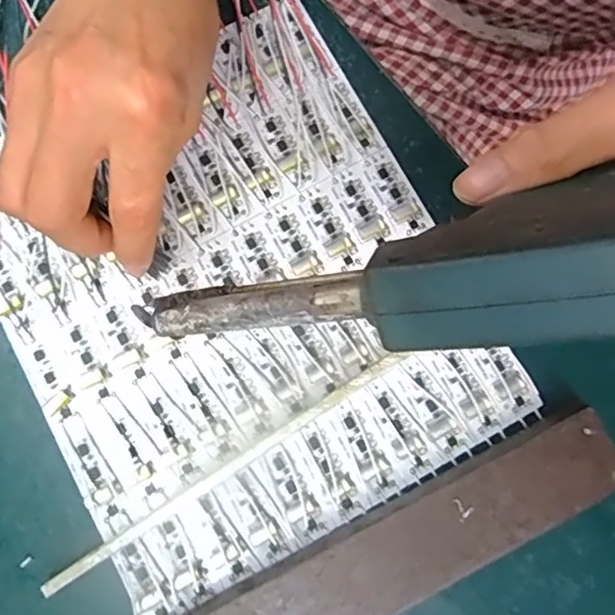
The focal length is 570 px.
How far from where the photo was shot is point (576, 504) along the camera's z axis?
0.248m

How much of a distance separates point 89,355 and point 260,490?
0.316 feet

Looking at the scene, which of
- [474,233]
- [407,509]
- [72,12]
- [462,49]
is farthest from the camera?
[462,49]

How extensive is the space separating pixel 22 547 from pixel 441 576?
0.174 meters

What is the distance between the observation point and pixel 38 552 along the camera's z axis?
24.4 centimetres

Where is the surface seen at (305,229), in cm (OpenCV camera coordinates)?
(-0.2, -3.8, 26.7)

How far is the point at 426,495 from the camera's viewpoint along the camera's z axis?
0.246m

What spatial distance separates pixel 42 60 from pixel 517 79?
28.0 centimetres

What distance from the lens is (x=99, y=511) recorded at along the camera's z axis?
245 millimetres

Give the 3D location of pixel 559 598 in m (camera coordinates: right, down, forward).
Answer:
(0.106, 0.122, 0.259)

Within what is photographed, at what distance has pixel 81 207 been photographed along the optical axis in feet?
0.667

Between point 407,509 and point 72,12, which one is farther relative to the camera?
point 407,509

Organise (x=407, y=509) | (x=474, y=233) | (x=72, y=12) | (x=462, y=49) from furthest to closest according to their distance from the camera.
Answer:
(x=462, y=49), (x=407, y=509), (x=72, y=12), (x=474, y=233)

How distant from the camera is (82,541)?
24.6 cm

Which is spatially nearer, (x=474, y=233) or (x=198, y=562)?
(x=474, y=233)

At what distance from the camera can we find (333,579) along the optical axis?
0.775 feet

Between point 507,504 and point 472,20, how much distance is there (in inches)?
10.59

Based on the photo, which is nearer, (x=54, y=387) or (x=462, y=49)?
(x=54, y=387)

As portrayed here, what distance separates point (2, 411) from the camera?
9.78 inches

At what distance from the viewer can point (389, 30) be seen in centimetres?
34.1

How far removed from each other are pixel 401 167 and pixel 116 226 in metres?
0.139

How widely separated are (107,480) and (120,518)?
0.66 inches

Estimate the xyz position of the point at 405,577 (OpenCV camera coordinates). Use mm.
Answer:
(38, 106, 239)
